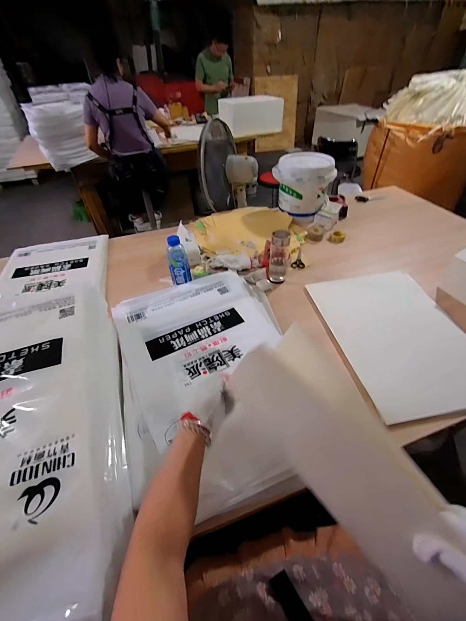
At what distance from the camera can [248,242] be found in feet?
3.724

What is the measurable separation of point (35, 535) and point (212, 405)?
279mm

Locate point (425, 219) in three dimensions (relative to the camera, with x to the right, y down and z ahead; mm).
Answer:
(925, -440, 1312)

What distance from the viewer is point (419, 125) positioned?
1777 mm

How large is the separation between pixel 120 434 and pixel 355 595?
0.492 metres

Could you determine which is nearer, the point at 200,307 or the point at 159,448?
the point at 159,448

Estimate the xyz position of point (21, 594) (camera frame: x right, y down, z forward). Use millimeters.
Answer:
(-238, 318, 306)

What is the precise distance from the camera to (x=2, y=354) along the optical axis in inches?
20.49

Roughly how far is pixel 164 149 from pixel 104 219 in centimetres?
78.7

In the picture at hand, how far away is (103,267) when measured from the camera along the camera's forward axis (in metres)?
1.080

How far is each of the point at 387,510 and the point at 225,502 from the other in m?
0.261

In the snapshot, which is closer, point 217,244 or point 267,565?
point 267,565

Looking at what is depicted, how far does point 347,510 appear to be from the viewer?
1.287 feet

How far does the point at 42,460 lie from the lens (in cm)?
38.7

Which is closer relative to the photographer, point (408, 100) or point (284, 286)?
point (284, 286)

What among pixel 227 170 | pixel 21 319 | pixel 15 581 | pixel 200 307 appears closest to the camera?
pixel 15 581

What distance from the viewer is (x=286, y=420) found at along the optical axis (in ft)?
1.425

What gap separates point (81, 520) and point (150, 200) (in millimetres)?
2154

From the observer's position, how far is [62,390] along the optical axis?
1.517 feet

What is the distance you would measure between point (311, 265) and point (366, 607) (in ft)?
2.962

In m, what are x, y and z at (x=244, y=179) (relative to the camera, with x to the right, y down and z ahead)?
(0.055, -0.649, 1.350)

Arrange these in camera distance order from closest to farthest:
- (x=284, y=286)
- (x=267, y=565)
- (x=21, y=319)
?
(x=267, y=565), (x=21, y=319), (x=284, y=286)

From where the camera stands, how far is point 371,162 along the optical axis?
203.1cm
